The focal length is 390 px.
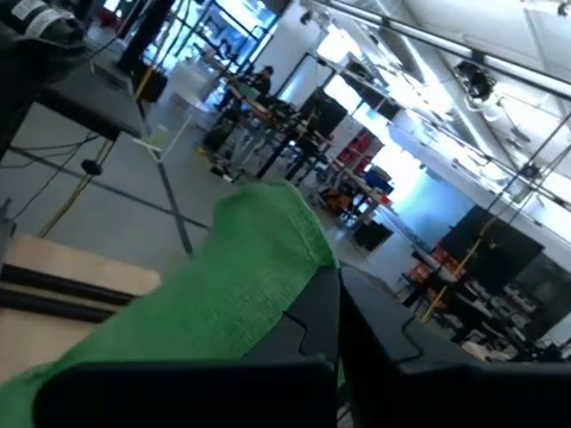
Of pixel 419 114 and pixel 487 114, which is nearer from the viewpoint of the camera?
pixel 487 114

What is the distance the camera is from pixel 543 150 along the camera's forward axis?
436.6 cm

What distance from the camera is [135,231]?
259.8 centimetres

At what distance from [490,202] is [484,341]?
2.692 meters

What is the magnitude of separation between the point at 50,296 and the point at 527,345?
2.526 metres

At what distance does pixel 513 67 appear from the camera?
3.380 metres

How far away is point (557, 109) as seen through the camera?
3.848 m

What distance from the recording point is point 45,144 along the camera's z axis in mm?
2720

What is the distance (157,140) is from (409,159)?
10.001ft

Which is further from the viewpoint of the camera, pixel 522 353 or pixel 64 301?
pixel 522 353

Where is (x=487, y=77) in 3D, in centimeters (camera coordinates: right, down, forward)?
(226.9, -153.2, 423.8)

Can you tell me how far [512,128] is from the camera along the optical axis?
4.546 meters

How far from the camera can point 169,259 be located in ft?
8.558

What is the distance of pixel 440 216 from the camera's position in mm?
4760

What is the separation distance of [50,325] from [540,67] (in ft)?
14.177

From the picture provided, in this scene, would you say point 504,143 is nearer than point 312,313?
No

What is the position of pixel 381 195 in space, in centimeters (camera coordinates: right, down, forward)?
(123.3, -23.5, 492.0)
